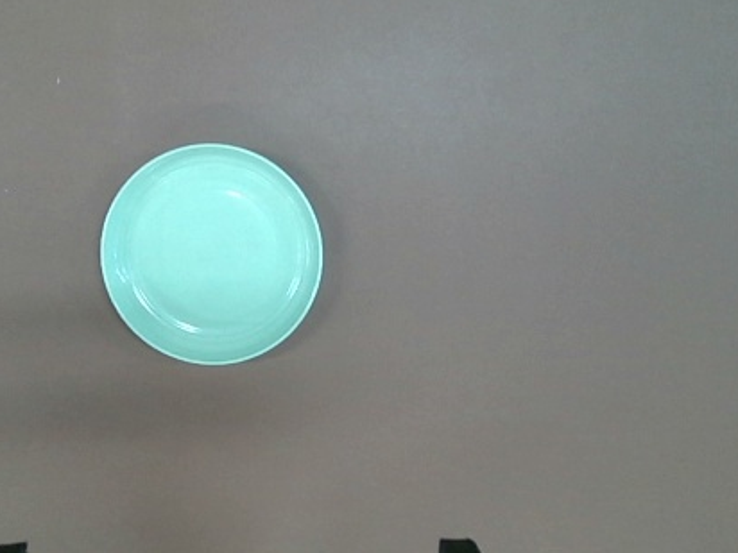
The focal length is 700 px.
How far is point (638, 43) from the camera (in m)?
0.60
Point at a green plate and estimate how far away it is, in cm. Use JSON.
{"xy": [210, 237], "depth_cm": 63.6}
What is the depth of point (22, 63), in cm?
61.4
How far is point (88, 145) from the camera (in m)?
0.63
